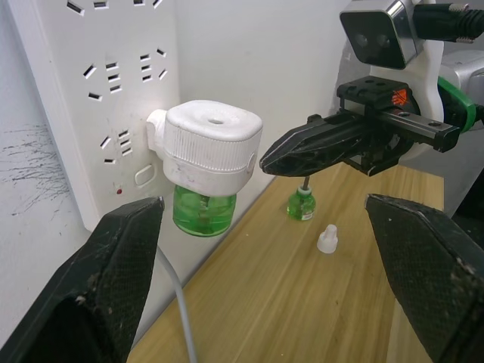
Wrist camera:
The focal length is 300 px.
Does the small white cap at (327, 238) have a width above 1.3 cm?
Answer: Yes
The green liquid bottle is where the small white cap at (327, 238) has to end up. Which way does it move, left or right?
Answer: left
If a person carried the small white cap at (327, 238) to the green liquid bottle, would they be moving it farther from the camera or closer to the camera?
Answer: closer
